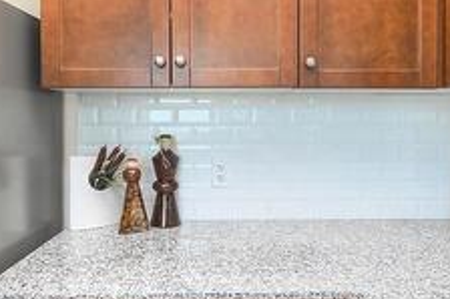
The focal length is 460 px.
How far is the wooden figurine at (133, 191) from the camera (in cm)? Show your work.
Edge pixels: (135, 158), (130, 233)
Physical size ≈ 26.9 cm
Size in the image = √((135 − 130)² + (233 − 158)²) = 75 px
Depth = focal length × physical size ÷ size in the image = 460 × 26.9 ÷ 75 = 165.0 cm
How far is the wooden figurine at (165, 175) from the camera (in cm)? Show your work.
Edge pixels: (165, 133), (165, 228)
Physical size ≈ 35.1 cm
Size in the image = 228 − 133 = 95 px
Depth = focal length × physical size ÷ size in the image = 460 × 35.1 ÷ 95 = 170.0 cm
